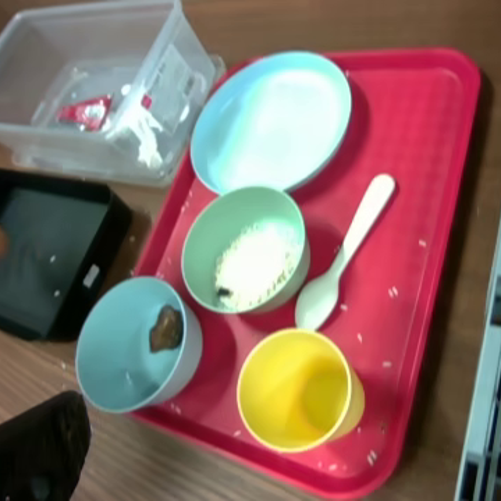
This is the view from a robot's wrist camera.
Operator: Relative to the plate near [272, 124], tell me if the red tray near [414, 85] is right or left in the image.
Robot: right
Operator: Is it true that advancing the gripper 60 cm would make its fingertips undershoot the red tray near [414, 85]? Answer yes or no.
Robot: no
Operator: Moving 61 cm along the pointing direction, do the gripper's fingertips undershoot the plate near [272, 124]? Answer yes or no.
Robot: no
